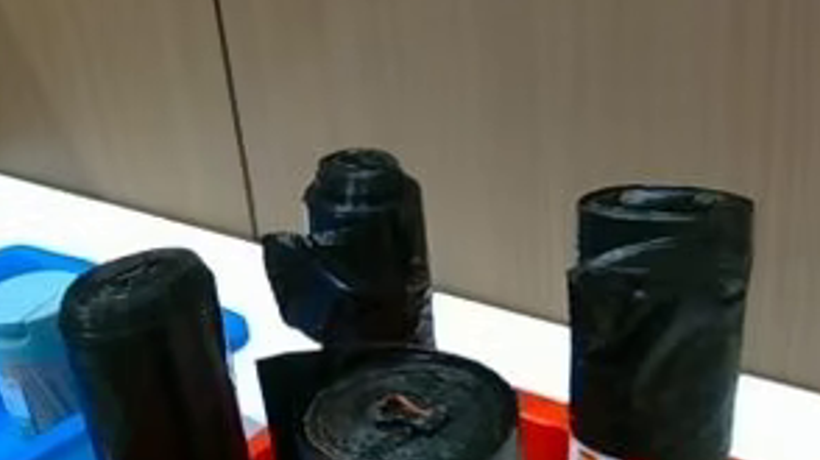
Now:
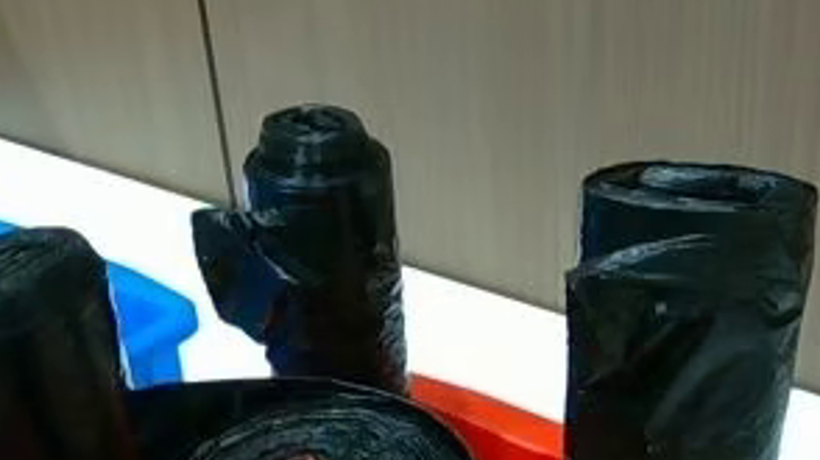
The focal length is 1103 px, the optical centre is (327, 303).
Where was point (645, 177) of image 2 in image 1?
[624, 197]
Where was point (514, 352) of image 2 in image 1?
[515, 356]
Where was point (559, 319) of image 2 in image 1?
[553, 320]
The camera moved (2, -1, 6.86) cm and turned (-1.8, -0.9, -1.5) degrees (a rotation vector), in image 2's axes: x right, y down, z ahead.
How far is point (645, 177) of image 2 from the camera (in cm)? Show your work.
In image 1: (624, 197)
Lens distortion: small
With the camera's turn undone = (624, 197) rotated by (1.8, 0.9, 1.5) degrees = (647, 169)
Parallax in y = 169 - 177 = -8 px, too small to triangulate
Depth: about 22.9 cm
